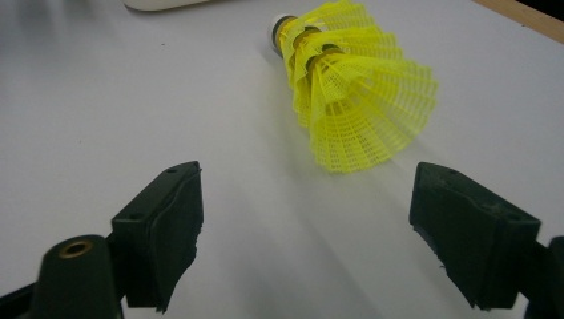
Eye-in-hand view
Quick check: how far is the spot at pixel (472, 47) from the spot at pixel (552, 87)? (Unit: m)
approx 0.064 m
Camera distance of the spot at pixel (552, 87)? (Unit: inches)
That's 8.4 in.
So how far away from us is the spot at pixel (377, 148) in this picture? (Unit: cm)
Its depth is about 16.6 cm.
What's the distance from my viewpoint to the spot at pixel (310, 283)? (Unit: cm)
12.5 cm or so.
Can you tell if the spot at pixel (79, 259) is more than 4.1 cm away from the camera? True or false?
True
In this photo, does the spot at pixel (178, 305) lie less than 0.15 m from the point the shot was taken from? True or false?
True
